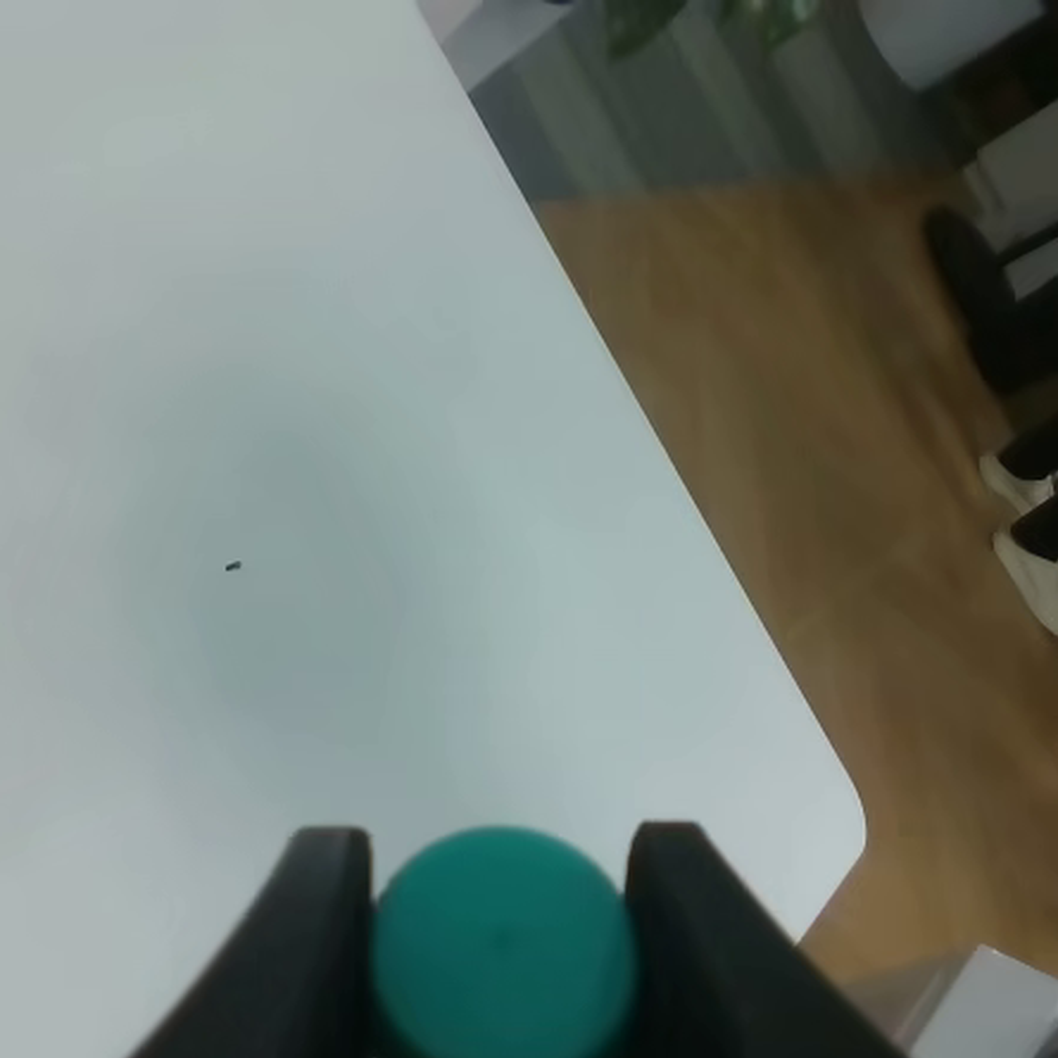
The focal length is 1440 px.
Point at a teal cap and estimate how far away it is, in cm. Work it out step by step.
Position in the image: (505, 964)
Edge pixels: (374, 984), (635, 984)
Span in the image = 635 - 374 = 261 px
Physical span ≈ 1.9 cm
Distance = focal length · physical span / span in the image = 1440 · 1.9 / 261 = 10.5 cm
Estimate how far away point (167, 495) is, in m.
0.473
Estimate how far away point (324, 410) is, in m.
0.546
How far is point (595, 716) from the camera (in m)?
0.583
